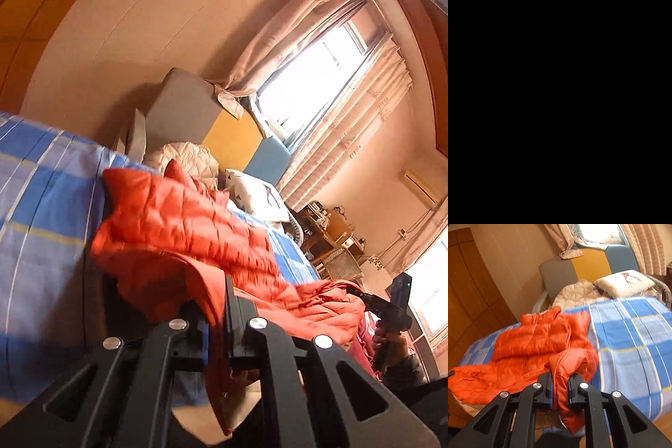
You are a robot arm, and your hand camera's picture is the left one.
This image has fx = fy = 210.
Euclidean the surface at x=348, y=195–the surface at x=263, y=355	2.902 metres
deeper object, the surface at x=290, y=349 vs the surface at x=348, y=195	The surface at x=348, y=195
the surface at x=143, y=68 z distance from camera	1.002 metres
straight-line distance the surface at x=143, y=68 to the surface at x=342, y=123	1.583 metres
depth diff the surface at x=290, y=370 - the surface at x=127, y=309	-0.180 metres
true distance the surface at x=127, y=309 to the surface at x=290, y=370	0.237 metres
